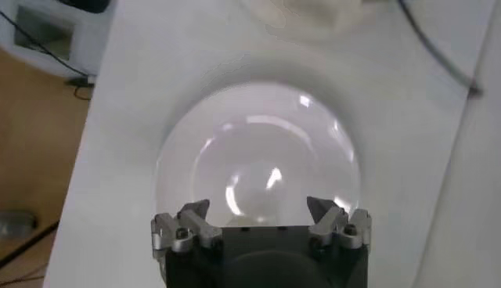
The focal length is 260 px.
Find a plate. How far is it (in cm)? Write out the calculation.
Pixel: (258, 148)
Opposite edges: (159, 155), (353, 152)
Size in pixels = √((353 - 159)² + (155 - 152)²) = 194 px
Actual size ≈ 29.8 cm
Depth = focal length × actual size / size in pixels = 260 × 29.8 / 194 = 39.9 cm
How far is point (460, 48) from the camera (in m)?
0.451
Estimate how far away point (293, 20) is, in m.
0.409
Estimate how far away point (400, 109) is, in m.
0.444
